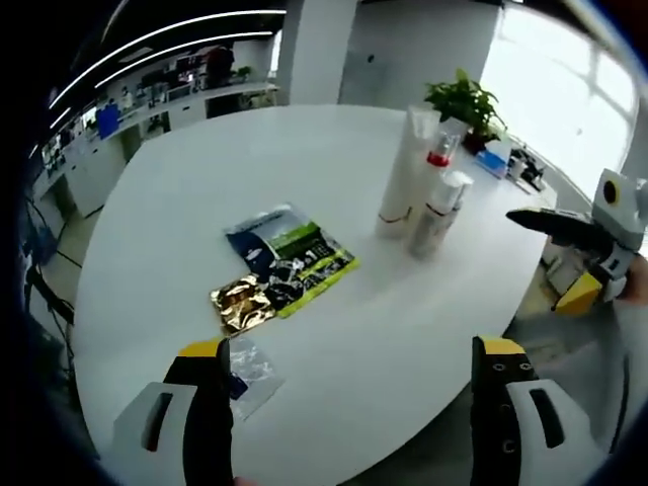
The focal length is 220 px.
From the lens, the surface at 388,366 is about 0.187m away.
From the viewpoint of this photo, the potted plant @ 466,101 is 0.668m away.
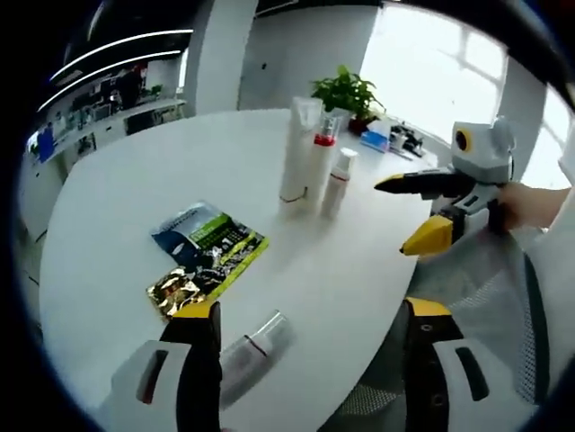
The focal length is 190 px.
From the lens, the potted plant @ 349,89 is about 0.804m away.
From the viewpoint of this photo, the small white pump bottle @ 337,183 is 0.281m away.
